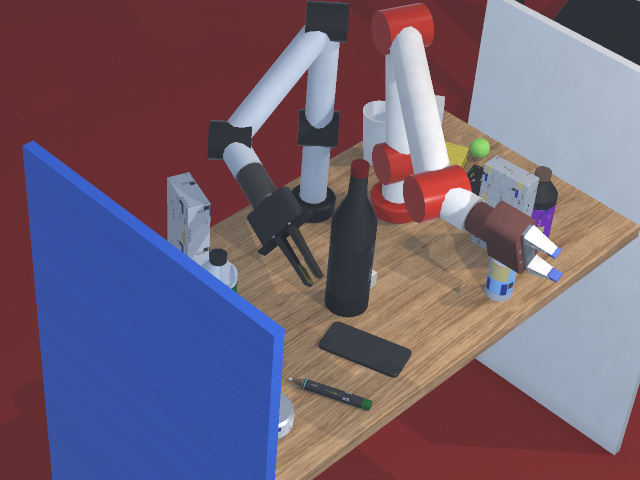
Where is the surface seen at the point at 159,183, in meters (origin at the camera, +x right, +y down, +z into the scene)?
(-0.439, -0.155, 3.934)

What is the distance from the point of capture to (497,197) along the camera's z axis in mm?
2537

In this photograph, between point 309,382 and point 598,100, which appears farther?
point 598,100

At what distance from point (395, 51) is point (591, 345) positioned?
1040 mm

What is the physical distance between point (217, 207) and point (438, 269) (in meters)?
1.396

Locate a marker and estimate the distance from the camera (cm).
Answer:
[333,393], 230.4 cm

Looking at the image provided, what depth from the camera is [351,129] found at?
13.712ft

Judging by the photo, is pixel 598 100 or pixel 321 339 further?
pixel 598 100

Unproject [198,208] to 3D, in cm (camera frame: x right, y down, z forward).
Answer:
(-20.2, -5.2, 238.7)

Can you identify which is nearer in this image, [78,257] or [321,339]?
[78,257]

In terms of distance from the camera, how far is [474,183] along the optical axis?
107.56 inches

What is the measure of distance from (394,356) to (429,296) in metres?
0.174

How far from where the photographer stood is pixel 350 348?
2394mm

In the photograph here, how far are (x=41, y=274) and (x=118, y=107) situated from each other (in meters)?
1.923

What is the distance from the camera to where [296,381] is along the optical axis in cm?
232.4

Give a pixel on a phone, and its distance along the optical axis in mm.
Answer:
[365,349], 2395 mm

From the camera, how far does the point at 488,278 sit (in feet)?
8.220

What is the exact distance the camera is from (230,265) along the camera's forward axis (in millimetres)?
2380

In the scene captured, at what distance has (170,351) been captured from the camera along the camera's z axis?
2123 mm
